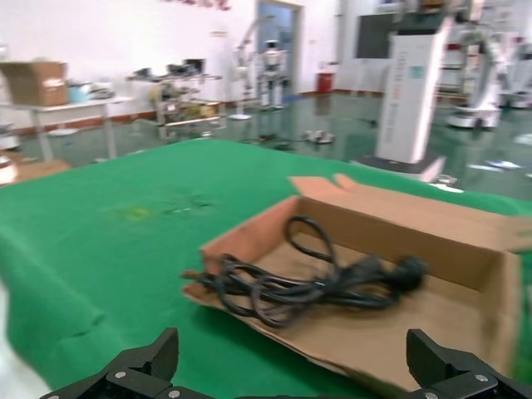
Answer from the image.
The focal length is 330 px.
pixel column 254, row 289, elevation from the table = 0.052 metres.
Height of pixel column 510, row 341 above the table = 0.056 metres.
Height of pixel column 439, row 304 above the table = 0.000 metres.
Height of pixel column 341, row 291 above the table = 0.023 metres.
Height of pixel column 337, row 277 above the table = 0.033 metres.
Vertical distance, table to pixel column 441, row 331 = 0.000 metres.
